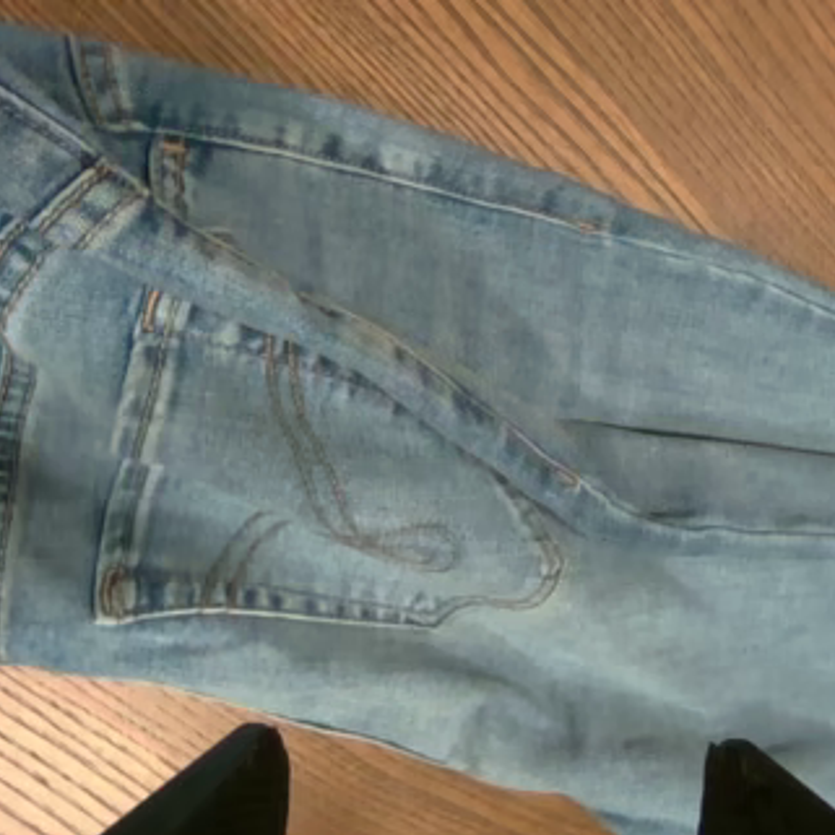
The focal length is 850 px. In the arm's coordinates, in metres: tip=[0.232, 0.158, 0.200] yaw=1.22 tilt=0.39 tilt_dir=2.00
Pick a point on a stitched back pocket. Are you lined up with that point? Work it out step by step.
Stitched back pocket: at (297, 508)
Going straight down, the gripper lands at: (329, 468)
Offset right in the image ~ -0.010 m
Offset up in the image ~ -0.013 m
Image right, in the arm's axes = (cos(yaw), sin(yaw)) = (cos(1.22), sin(1.22)) = (0.344, 0.939)
Image up, in the arm's axes = (-sin(yaw), cos(yaw)) = (-0.939, 0.344)
Move = offset right * image right + offset up * image up = -0.010 * (0.344, 0.939) + (-0.013) * (-0.939, 0.344) = (0.009, -0.014) m
Goal = tip + move = (0.232, 0.158) + (0.009, -0.014) = (0.241, 0.144) m
Distance to move = sqrt(0.009**2 + (-0.014)**2) = 0.017 m
Lined up (within 0.02 m)? 0.017 < 0.02, so yes
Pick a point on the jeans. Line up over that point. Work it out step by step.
Jeans: at (198, 391)
Going straight down, the gripper lands at: (329, 468)
Offset right in the image ~ -0.039 m
Offset up in the image ~ 0.026 m
Image right, in the arm's axes = (cos(yaw), sin(yaw)) = (cos(1.22), sin(1.22)) = (0.344, 0.939)
Image up, in the arm's axes = (-sin(yaw), cos(yaw)) = (-0.939, 0.344)
Move = offset right * image right + offset up * image up = -0.039 * (0.344, 0.939) + 0.026 * (-0.939, 0.344) = (-0.038, -0.028) m
Goal = tip + move = (0.232, 0.158) + (-0.038, -0.028) = (0.194, 0.130) m
Distance to move = sqrt((-0.038)**2 + (-0.028)**2) = 0.047 m
Lined up already (within 0.02 m)? 0.047 >= 0.02, so no
